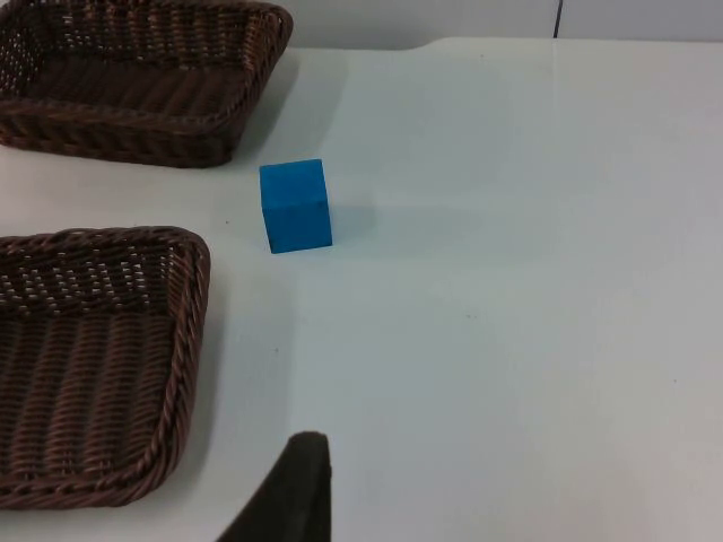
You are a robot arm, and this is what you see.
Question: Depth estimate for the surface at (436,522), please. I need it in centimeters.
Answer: 39.2 centimeters

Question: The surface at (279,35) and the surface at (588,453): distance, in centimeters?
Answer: 43.5 centimeters

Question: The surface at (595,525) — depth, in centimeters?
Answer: 38.7 centimeters

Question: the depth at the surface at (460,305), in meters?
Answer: 0.494 meters

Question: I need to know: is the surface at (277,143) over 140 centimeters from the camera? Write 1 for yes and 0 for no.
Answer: 0

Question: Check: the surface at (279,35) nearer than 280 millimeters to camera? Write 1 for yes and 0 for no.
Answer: 0

